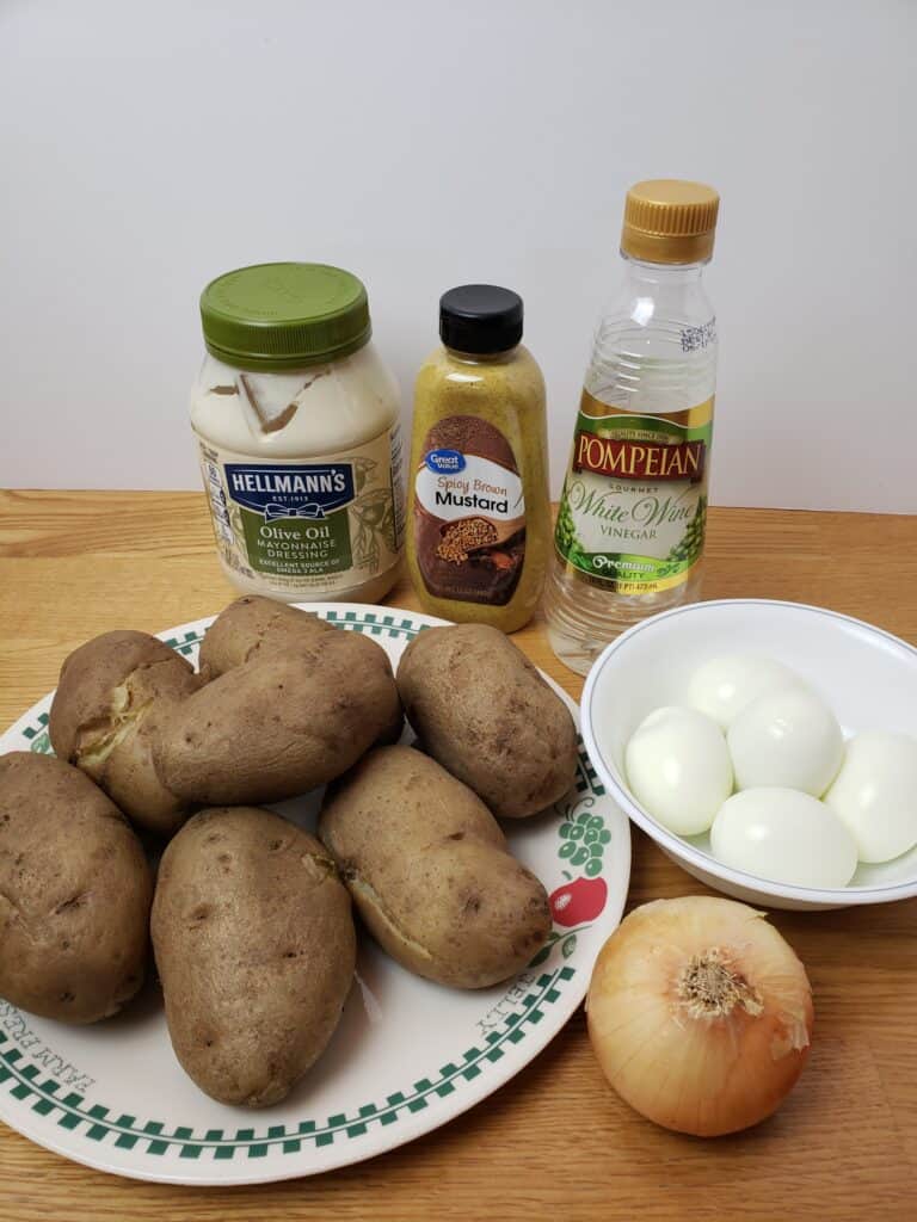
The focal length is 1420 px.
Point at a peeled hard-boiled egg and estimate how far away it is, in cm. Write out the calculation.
Location: (783, 838)
Opposite edges: (714, 819), (856, 859)
Span in pixels = √((856 − 714)² + (859 − 819)²) = 148 px
True span ≈ 5.8 cm
Distance from the camera = focal length × true span / span in pixels = 1420 × 5.8 / 148 = 55.6 cm
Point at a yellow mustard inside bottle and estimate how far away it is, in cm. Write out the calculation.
Location: (480, 466)
Opposite edges: (478, 622), (480, 285)
Span in pixels = √((480 − 478)² + (622 − 285)²) = 337 px
True span ≈ 16.2 cm
Distance from the camera = focal length × true span / span in pixels = 1420 × 16.2 / 337 = 68.3 cm
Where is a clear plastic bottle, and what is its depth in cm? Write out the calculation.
Location: (641, 433)
Opposite edges: (586, 671), (681, 184)
Span in pixels = √((681 − 586)² + (671 − 184)²) = 496 px
True span ≈ 23.1 cm
Distance from the camera = focal length × true span / span in pixels = 1420 × 23.1 / 496 = 66.1 cm
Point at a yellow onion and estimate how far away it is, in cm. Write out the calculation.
Location: (700, 1013)
Opposite edges: (663, 901), (736, 1130)
Span in pixels = √((736 − 663)² + (1130 − 901)²) = 240 px
True span ≈ 8.7 cm
Distance from the camera = focal length × true span / span in pixels = 1420 × 8.7 / 240 = 51.5 cm
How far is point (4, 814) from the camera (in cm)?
56.6
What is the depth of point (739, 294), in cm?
73.7
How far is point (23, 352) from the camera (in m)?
0.793
